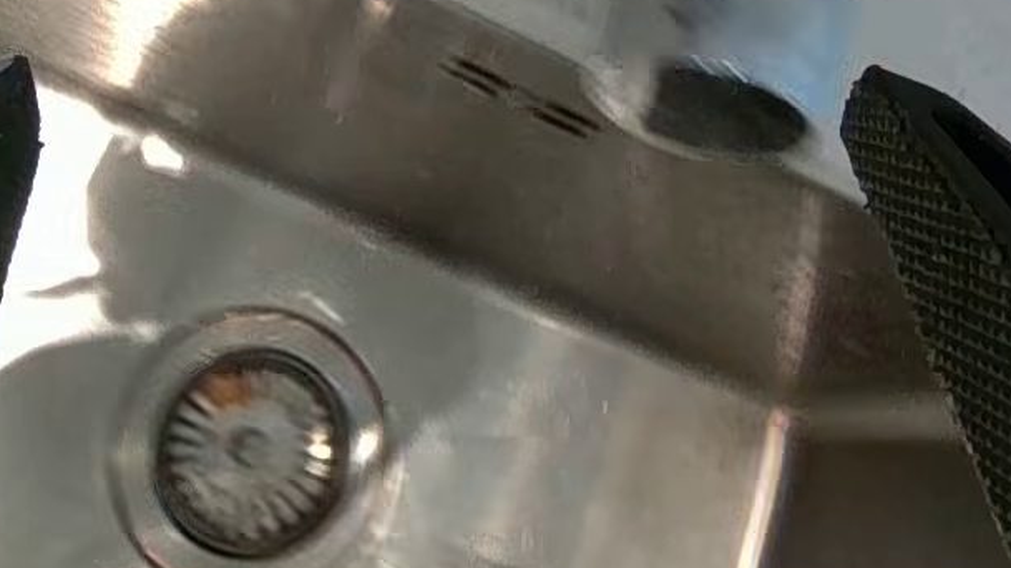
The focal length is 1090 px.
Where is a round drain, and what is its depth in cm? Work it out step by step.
Pixel: (249, 455)
Endpoints: (125, 417), (375, 491)
Span in pixels = √((375 − 125)² + (491 − 417)²) = 261 px
Actual span ≈ 11.0 cm
Depth = focal length × actual span / span in pixels = 1090 × 11.0 / 261 = 45.9 cm
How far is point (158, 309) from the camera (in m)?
0.452
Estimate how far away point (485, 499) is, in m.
0.474
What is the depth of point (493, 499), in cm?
47.5
